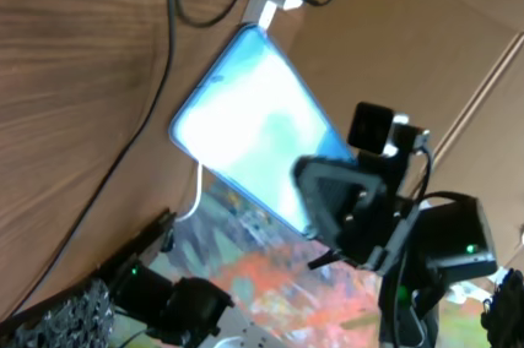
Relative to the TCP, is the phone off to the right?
nope
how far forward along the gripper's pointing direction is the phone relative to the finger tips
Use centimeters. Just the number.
13.9
